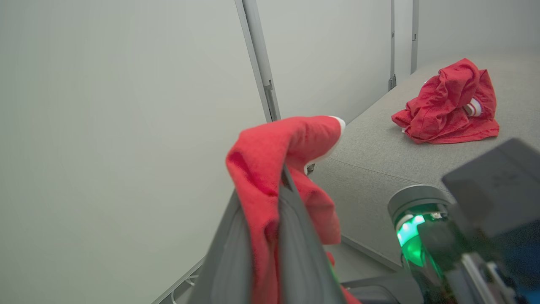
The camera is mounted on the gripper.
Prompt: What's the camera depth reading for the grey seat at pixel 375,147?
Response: Approx. 47.4 cm.

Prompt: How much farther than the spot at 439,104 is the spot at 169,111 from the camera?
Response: Approx. 11.8 cm.

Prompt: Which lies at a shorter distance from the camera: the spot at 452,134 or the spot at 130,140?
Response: The spot at 452,134.

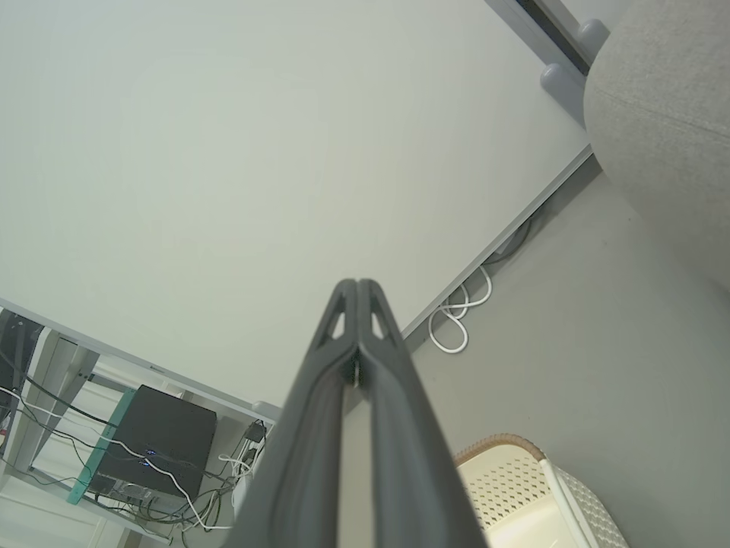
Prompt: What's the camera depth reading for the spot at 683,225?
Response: Approx. 29.1 cm.

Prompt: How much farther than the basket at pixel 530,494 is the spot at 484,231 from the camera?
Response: Approx. 25.8 cm.

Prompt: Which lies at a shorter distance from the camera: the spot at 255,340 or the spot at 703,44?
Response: The spot at 703,44.

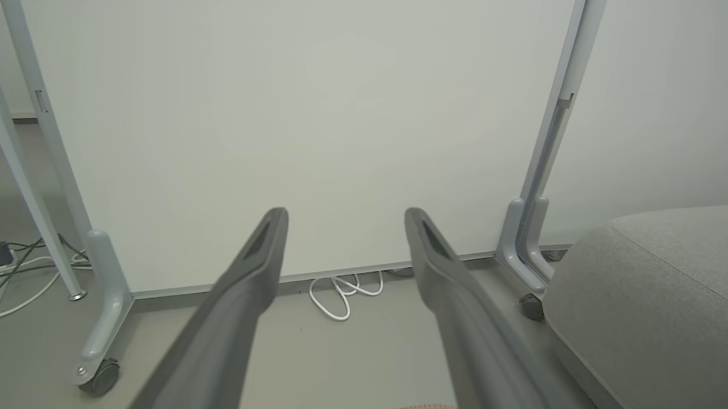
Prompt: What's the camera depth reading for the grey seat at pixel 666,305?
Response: Approx. 41.0 cm.

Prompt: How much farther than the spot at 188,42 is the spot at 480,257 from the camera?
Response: Approx. 40.3 cm.

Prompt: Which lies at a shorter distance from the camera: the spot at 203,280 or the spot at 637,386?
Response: The spot at 637,386.

